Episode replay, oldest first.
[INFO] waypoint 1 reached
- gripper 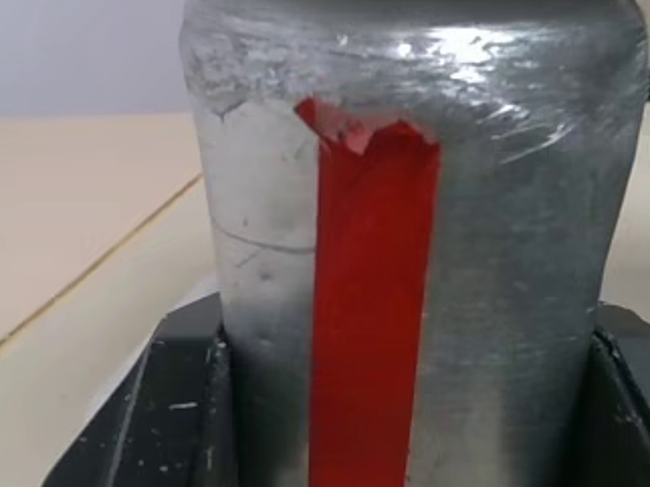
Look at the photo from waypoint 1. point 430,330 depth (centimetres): 7
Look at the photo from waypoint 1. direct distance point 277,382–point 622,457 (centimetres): 3
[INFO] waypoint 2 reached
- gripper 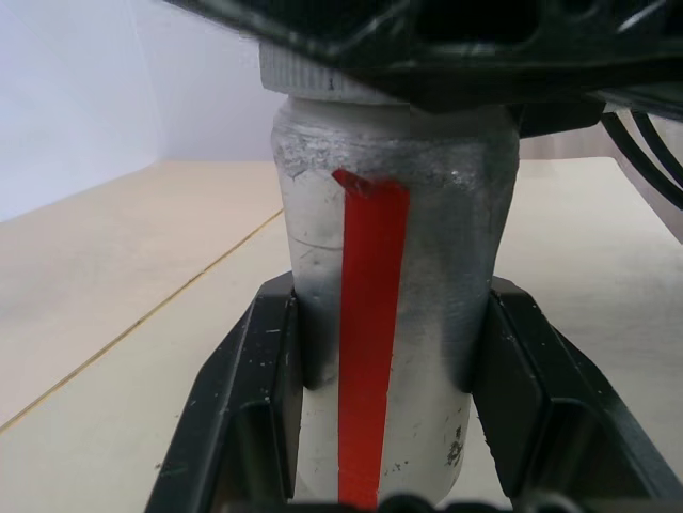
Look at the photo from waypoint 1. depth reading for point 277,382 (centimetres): 8
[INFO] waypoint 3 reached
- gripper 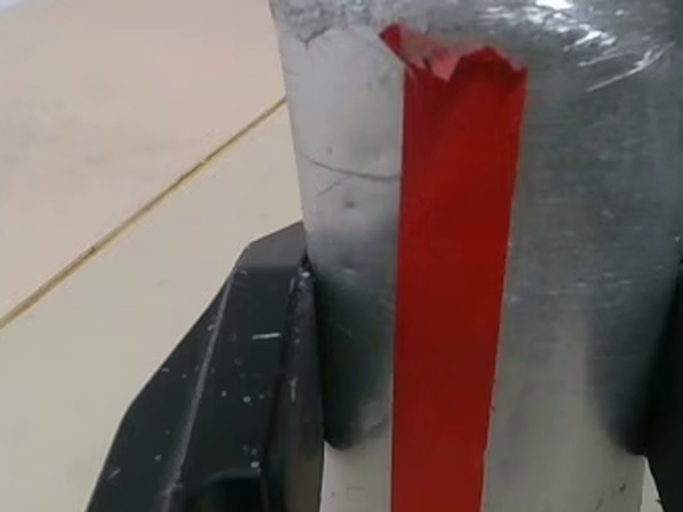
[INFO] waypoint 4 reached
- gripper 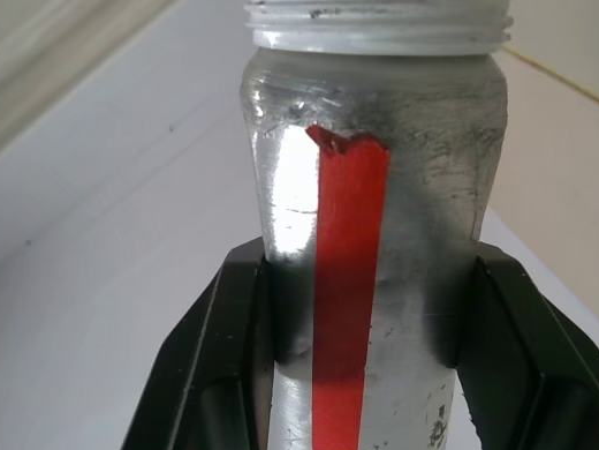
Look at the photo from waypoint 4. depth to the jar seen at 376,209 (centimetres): 6
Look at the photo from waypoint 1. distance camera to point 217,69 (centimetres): 7
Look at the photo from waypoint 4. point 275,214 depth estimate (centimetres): 7
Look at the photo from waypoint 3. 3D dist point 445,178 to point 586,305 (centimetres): 2
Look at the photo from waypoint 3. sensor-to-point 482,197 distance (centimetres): 6
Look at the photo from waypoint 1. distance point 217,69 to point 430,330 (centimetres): 3
